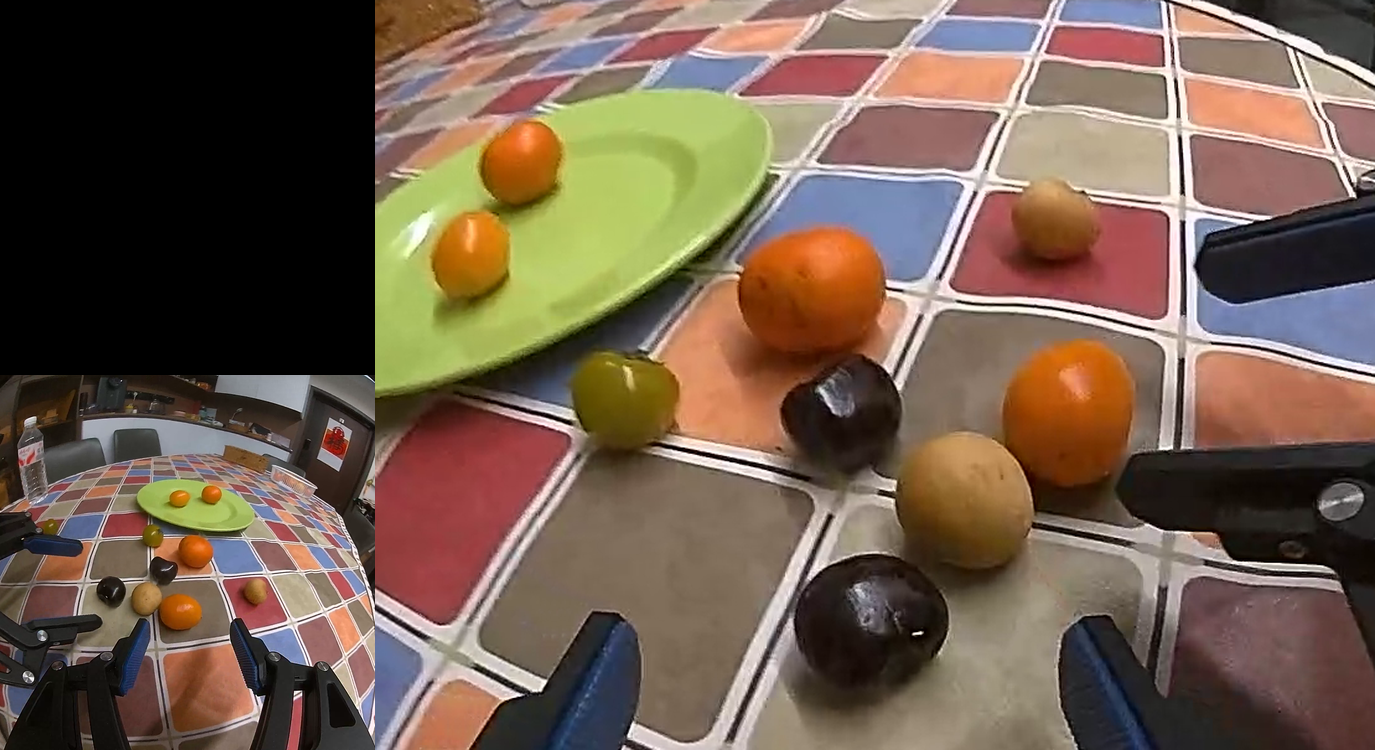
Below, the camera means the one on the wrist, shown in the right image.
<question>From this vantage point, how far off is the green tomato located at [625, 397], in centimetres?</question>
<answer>18.8 cm</answer>
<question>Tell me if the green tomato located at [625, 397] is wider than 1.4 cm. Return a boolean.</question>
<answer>True</answer>
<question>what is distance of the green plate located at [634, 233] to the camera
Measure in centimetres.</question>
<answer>27.8 cm</answer>
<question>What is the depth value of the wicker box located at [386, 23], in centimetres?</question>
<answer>73.0 cm</answer>
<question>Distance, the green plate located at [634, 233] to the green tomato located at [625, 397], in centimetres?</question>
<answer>11.4 cm</answer>
